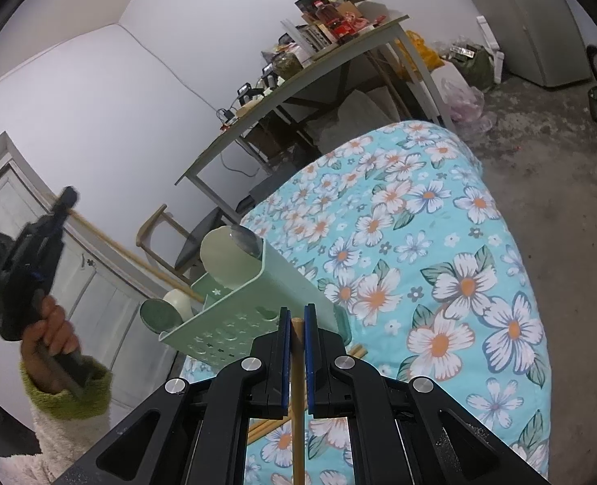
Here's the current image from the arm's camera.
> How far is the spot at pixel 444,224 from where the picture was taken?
25.9 centimeters
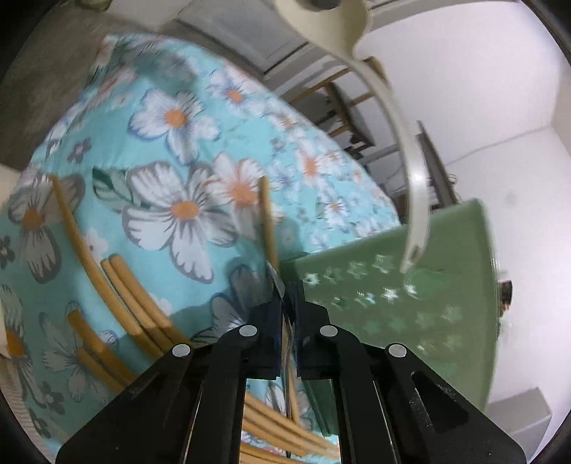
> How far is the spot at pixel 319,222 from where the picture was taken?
22.9 centimeters
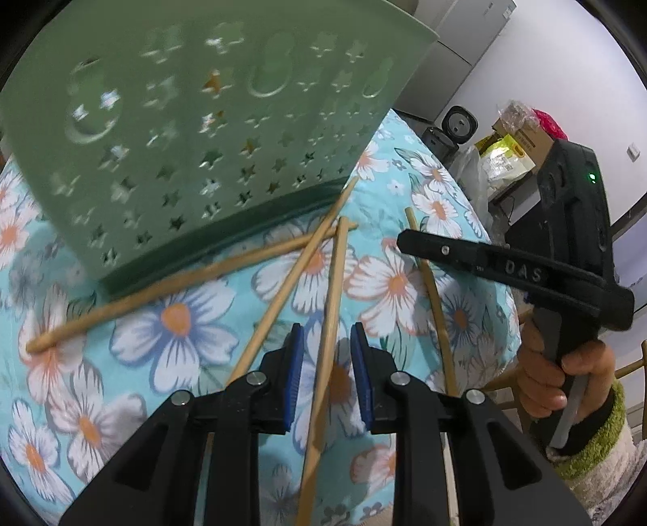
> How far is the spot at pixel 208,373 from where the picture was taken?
9.7 centimeters
